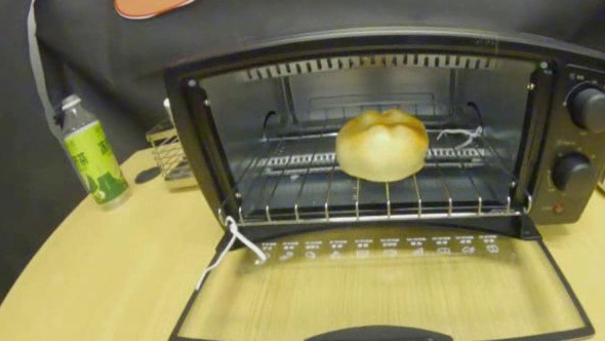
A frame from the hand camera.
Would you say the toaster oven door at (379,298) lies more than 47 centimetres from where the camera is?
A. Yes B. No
B
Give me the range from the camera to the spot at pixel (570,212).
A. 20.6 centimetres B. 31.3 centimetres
A
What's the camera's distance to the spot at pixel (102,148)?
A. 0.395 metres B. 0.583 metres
A
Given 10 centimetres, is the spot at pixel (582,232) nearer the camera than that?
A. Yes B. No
B
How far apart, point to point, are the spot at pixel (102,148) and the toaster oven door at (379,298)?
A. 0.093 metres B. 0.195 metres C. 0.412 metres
C
